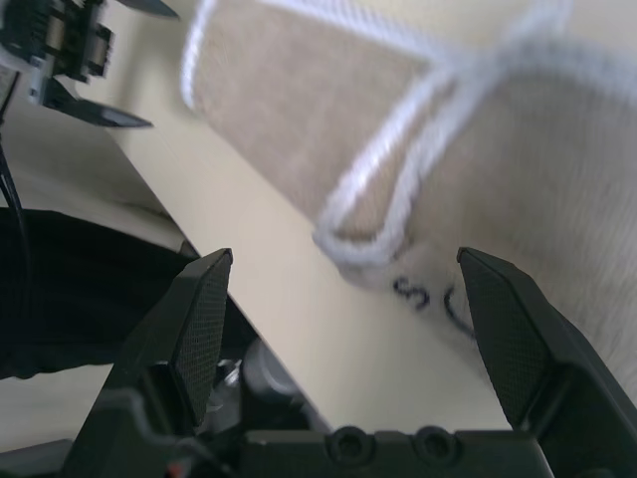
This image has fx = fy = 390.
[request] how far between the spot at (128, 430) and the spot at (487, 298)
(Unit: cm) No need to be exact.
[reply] About 9 cm
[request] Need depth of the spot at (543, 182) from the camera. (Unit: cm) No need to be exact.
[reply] About 16 cm
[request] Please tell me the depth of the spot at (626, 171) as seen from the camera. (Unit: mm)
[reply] About 142 mm
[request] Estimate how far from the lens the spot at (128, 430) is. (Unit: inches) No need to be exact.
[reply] About 3 in
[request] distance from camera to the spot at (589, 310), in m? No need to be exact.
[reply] About 0.15 m
